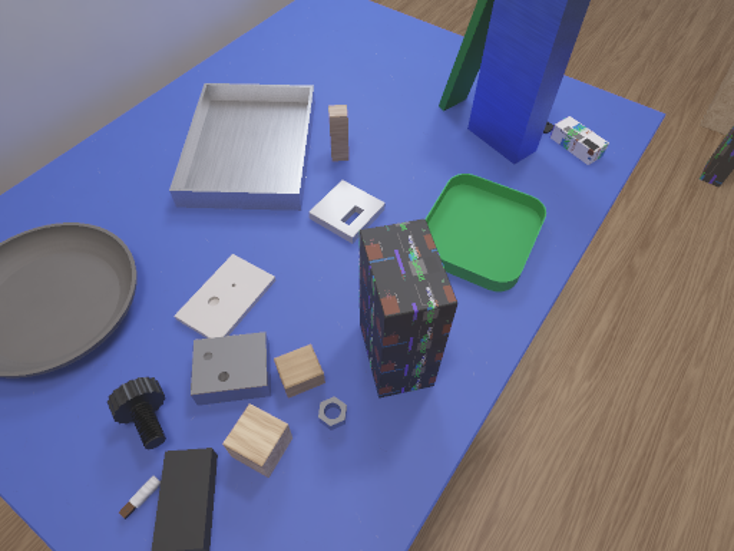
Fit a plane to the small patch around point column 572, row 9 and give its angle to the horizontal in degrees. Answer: 89
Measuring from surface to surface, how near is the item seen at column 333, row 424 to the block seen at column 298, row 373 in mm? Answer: 22
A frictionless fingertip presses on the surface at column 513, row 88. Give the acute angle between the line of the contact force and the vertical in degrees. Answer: 90
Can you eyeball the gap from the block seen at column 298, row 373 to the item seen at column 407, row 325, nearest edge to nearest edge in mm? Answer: 49
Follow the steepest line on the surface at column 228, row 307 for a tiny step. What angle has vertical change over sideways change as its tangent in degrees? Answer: 0
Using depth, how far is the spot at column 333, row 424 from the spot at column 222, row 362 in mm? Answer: 125
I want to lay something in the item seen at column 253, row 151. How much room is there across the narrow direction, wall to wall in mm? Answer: 151
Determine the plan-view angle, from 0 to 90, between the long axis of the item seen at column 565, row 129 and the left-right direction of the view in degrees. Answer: 53
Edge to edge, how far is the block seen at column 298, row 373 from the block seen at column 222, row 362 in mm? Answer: 7
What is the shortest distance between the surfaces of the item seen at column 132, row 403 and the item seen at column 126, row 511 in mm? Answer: 23
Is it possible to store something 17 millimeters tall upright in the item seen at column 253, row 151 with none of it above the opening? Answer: yes
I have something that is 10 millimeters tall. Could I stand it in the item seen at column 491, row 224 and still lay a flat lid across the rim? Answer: yes
